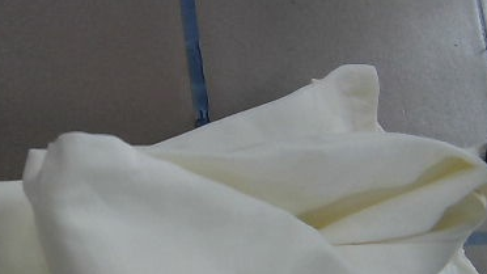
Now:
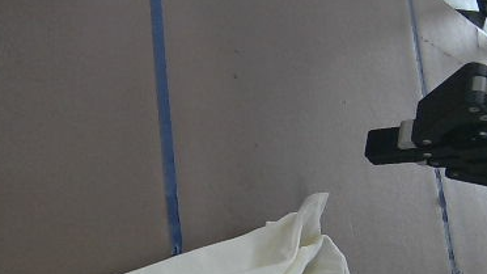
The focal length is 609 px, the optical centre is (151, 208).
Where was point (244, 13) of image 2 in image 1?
out of view
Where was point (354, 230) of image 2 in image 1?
[405, 113]
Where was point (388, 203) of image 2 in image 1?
[441, 88]
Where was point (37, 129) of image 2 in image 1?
out of view
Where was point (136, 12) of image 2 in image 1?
out of view
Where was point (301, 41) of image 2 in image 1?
out of view
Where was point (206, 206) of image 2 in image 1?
[236, 65]
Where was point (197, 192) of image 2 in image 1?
[224, 46]
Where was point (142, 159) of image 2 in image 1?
out of view
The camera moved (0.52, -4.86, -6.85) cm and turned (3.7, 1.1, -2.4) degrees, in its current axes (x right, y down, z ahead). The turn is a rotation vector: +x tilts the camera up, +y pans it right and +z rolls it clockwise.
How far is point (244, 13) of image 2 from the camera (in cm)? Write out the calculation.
Match in image 1: out of view, so can't triangulate
Depth by eye ~ 44.9 cm
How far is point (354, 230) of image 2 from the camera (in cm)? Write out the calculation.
Match in image 1: (405, 113)
Lens distortion: small
Without the rotation = (405, 113) rotated by (-3.7, -1.1, 2.4) degrees = (392, 164)
Parallax in y = 164 - 230 = -66 px
Pixels from centre = 164 - 208 = -44 px
Depth = (focal length * move down - pixels from centre * move ahead) / parallax = (609 * (-4.86) - (-44) * (-6.85)) / (-66) = (-2959.74 - 301.4) / (-66) = -3261.14 / (-66) = 49.4 cm
